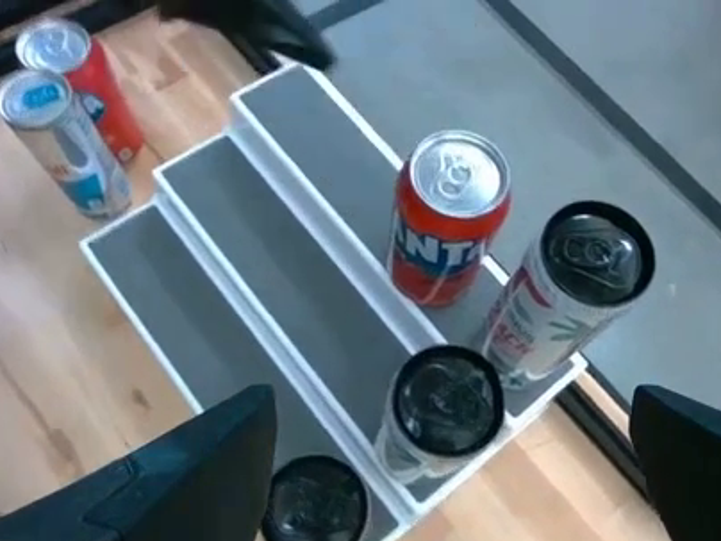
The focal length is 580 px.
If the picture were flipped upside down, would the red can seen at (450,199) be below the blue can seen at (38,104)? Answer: no
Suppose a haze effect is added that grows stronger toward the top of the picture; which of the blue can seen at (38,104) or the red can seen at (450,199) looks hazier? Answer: the blue can
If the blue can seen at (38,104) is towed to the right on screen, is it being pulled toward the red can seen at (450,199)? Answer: yes
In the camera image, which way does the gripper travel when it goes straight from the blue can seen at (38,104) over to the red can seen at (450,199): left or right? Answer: right
